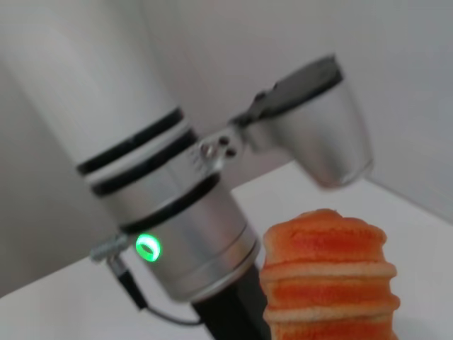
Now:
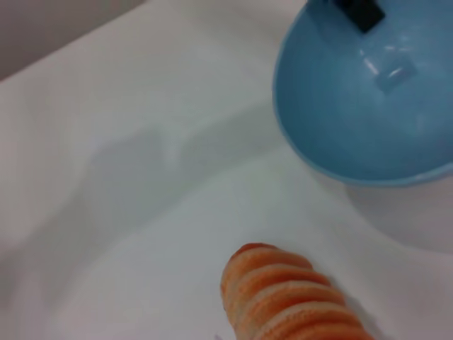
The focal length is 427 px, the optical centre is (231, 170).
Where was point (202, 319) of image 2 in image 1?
out of view
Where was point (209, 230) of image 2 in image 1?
out of view
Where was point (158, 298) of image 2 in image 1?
out of view
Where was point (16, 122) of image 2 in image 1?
[40, 330]
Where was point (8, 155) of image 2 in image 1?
out of view
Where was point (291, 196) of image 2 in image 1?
out of view
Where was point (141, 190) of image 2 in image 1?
out of view
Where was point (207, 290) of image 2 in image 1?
out of view
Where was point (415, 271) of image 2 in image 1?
out of view
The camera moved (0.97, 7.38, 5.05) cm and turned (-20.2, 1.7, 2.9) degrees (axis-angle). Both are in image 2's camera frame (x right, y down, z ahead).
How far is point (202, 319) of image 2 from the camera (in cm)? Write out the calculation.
Match in image 1: out of view, so can't triangulate
Depth by eye ≈ 30.3 cm
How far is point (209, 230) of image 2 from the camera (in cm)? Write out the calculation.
Match in image 1: out of view, so can't triangulate
Depth by eye ≈ 34.9 cm
